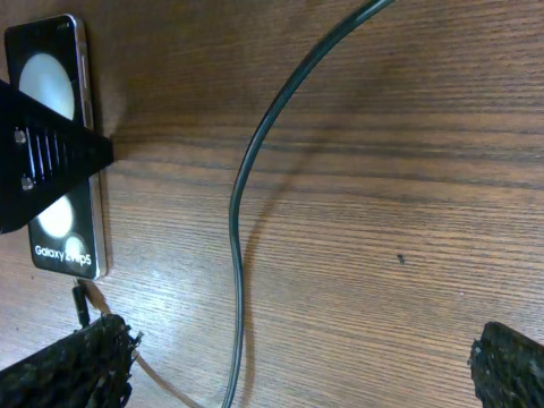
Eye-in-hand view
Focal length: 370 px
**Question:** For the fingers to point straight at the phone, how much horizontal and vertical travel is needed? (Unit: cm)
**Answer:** 16.3 cm left, 6.7 cm up

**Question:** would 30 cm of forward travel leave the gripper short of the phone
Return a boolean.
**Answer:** false

